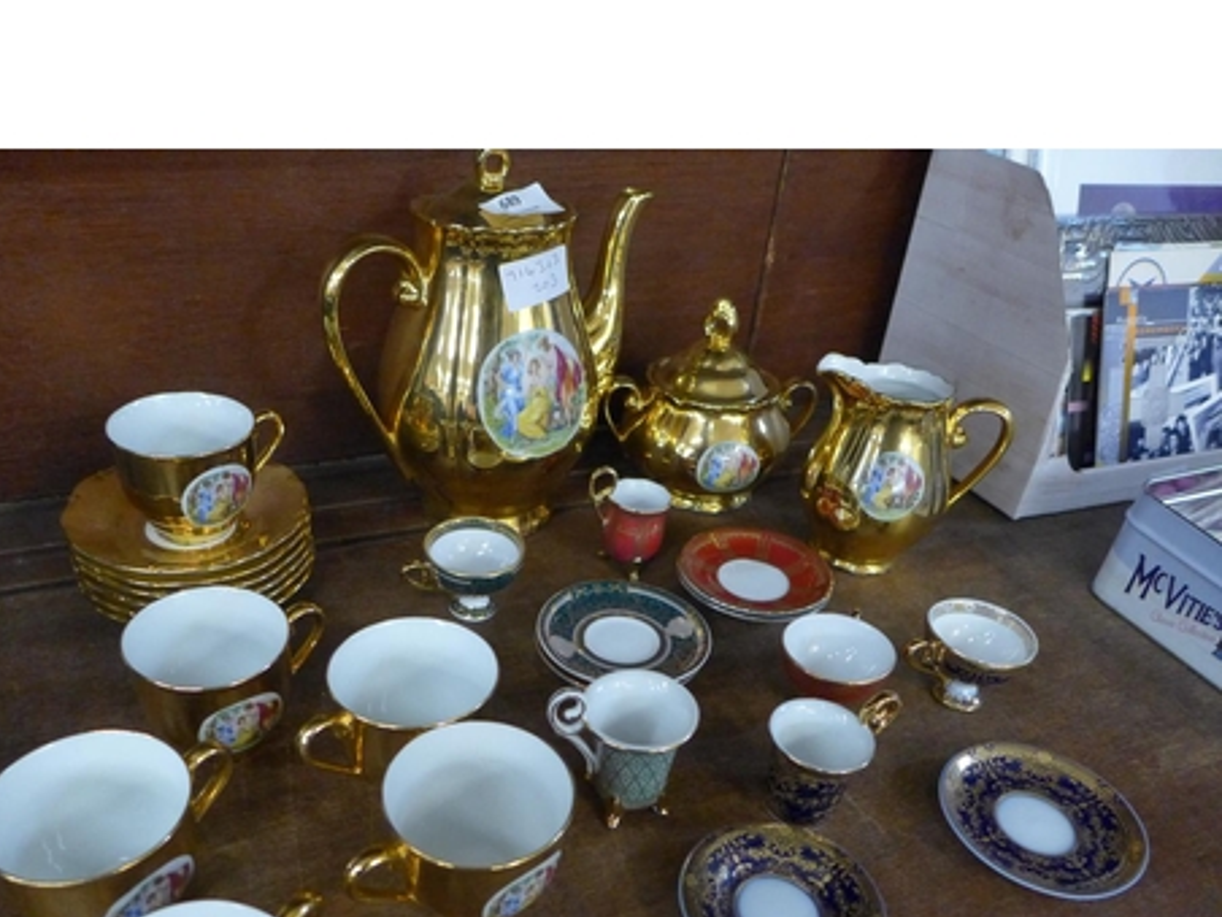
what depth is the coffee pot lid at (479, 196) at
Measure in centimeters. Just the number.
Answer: 71.0
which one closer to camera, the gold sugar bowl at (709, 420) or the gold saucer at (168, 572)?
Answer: gold saucer
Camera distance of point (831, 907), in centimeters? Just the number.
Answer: 60.6
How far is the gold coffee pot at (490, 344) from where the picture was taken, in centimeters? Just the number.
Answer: 71.6
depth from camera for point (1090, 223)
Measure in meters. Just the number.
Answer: 0.812
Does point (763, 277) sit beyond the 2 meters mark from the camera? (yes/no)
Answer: no
